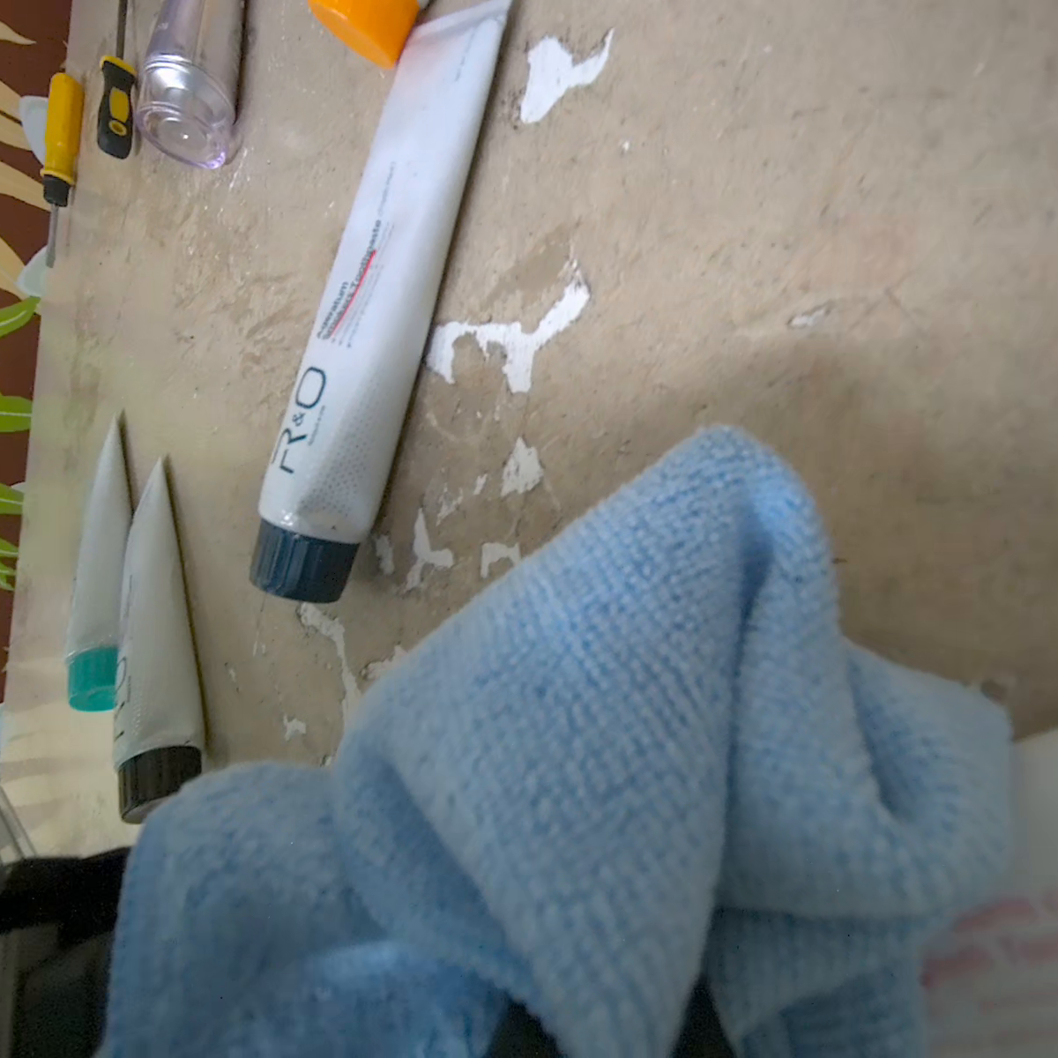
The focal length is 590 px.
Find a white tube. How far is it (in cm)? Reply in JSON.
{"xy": [91, 629], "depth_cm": 28.8}
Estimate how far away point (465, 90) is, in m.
0.167
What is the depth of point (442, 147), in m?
0.169
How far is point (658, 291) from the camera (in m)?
0.135
